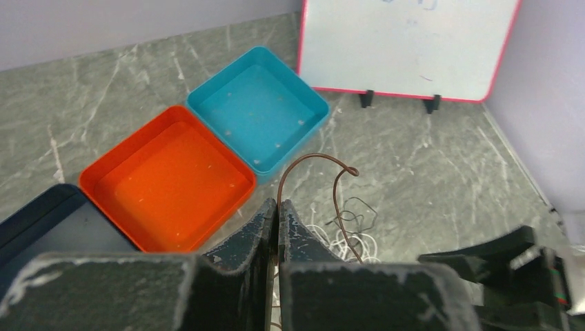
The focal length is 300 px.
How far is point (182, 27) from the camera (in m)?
0.561
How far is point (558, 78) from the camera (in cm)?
58.4
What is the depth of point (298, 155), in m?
0.544
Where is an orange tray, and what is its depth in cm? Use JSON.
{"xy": [169, 184], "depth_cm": 47.6}
